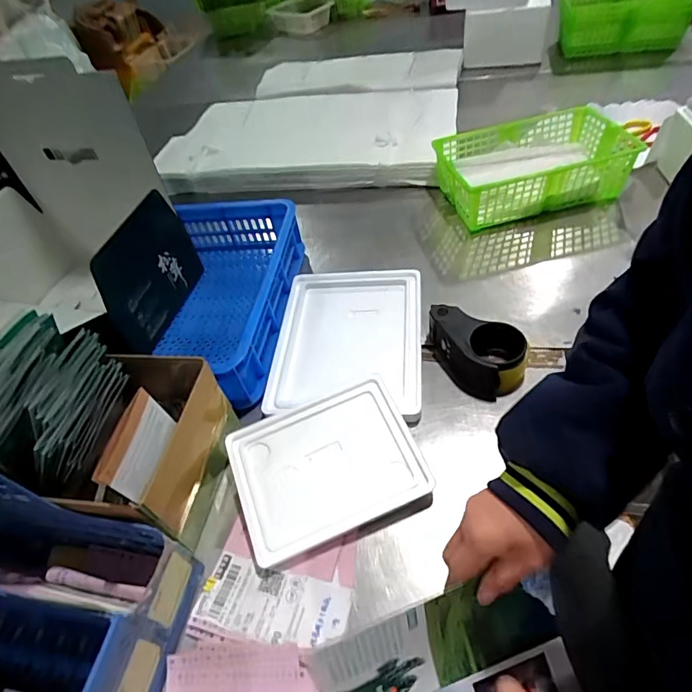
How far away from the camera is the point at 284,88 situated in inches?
46.47

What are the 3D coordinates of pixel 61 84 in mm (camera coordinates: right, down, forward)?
(-394, -363, 644)

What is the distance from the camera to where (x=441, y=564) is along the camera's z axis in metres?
0.526

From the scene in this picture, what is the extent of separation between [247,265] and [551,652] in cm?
74.8

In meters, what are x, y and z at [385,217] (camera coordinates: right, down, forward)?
(0.083, -0.270, 0.979)

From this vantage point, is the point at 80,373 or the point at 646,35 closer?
the point at 80,373

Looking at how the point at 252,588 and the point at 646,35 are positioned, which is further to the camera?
the point at 646,35

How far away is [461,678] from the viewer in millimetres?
415

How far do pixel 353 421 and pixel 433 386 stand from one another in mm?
141

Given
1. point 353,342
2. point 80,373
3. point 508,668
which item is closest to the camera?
point 508,668

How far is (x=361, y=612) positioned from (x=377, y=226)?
722 mm

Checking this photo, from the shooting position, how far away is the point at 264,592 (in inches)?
20.63

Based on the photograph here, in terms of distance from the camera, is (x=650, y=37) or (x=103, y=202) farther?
(x=650, y=37)

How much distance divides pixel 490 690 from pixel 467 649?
0.048 meters

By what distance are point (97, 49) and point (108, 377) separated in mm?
2391

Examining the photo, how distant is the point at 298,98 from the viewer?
1.191 metres

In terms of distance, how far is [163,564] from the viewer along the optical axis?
47.4 cm

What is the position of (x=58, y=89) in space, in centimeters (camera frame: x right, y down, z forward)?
(-40.2, -35.9, 65.0)

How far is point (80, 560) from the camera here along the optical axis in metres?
0.576

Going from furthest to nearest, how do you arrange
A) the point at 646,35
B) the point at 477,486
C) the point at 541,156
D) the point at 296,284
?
1. the point at 646,35
2. the point at 541,156
3. the point at 296,284
4. the point at 477,486

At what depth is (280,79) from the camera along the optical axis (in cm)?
119.3

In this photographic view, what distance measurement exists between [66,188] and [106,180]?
81 mm

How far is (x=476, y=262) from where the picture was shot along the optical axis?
85.6cm
